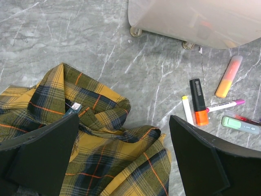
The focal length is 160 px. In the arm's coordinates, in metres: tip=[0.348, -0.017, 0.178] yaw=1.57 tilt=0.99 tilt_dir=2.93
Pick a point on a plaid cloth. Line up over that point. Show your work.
Plaid cloth: pixel (114, 163)
Spot straight below the gripper: (105, 114)
Offset right in the picture ≈ 0.021 m
Offset up in the picture ≈ -0.087 m
Picture right, in the arm's axes = (cos(yaw), sin(yaw)) = (cos(1.57), sin(1.57)) = (0.001, 1.000)
Picture up, in the arm's axes = (-sin(yaw), cos(yaw)) = (-1.000, 0.001)
Move = offset right * picture right + offset up * picture up = 0.021 * (0.001, 1.000) + (-0.087) * (-1.000, 0.001) = (0.087, 0.021) m
Goal = tip + move = (0.348, -0.017) + (0.087, 0.021) = (0.435, 0.004) m
Distance to move = sqrt(0.087^2 + 0.021^2) = 0.089 m
Lined up already (within 0.02 m)? 0.089 >= 0.02, so no
